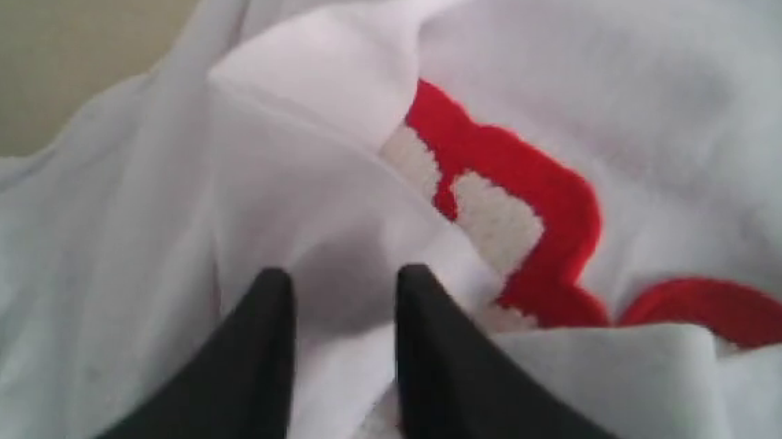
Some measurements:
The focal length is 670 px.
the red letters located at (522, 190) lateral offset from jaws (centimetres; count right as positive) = +4.3
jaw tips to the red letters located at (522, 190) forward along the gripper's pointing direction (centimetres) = 4.0
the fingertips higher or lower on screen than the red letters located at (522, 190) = lower
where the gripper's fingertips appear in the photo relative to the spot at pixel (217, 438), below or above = above
